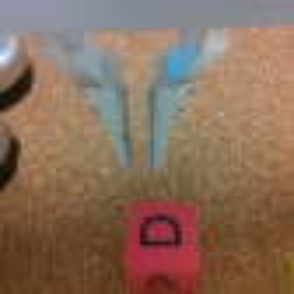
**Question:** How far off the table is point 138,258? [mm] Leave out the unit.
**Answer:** 34

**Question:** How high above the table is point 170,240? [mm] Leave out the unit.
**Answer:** 35

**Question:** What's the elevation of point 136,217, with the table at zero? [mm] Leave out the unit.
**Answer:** 36

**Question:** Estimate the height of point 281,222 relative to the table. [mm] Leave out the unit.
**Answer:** 0

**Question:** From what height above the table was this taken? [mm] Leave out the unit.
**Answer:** 208

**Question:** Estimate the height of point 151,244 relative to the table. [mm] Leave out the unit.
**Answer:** 35

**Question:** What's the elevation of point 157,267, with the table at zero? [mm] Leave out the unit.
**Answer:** 33

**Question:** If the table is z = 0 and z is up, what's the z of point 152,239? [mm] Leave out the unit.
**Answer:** 35

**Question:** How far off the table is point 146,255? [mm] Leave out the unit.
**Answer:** 35

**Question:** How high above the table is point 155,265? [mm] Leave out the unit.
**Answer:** 33

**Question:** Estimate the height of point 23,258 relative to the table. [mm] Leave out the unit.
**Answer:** 0

